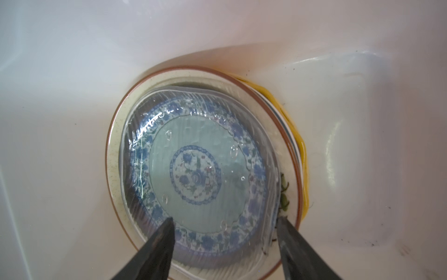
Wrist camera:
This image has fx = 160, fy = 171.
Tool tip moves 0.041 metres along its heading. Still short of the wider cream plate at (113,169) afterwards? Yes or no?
Yes.

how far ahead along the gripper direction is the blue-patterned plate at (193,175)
~5.8 centimetres.

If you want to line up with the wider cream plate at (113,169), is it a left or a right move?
Left.

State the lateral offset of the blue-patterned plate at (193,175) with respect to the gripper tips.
Left 2.8 centimetres.

